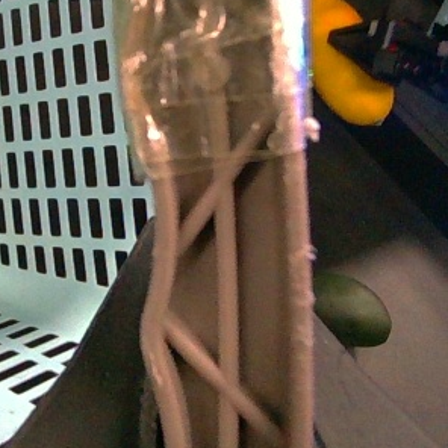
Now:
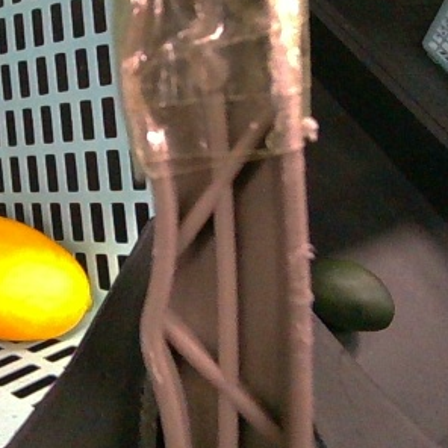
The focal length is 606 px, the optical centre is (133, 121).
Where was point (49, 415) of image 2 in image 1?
on the gripper
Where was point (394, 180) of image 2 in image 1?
[390, 194]
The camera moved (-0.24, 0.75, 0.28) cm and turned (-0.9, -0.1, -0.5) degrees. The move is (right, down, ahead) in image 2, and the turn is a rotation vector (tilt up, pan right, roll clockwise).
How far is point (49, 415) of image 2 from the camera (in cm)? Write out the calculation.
Same point in image 1: it moves with the camera, so can't triangulate
Depth by eye ≈ 6.0 cm
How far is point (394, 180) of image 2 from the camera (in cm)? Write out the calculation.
Same point in image 1: (390, 194)
Lens distortion: small
Without the rotation = (390, 194) rotated by (0.9, 0.1, 0.5) degrees = (390, 187)
Disparity in y = 187 - 180 = 7 px, too small to triangulate
Depth by eye ≈ 75.5 cm
